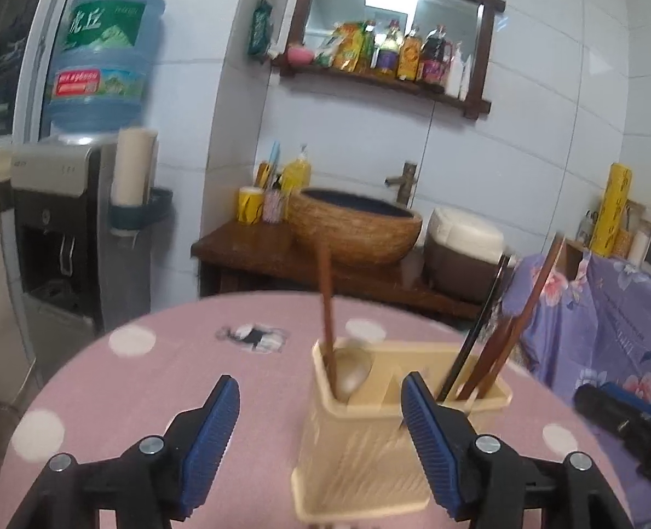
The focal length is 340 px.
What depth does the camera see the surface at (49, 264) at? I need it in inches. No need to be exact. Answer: 26 inches
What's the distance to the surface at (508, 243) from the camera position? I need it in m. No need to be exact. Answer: 1.19 metres
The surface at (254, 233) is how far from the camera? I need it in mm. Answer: 980 millimetres
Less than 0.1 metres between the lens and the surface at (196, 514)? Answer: no
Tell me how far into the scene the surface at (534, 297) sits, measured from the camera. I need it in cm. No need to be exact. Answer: 22 centimetres
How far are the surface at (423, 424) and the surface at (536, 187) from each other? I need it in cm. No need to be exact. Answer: 134 centimetres
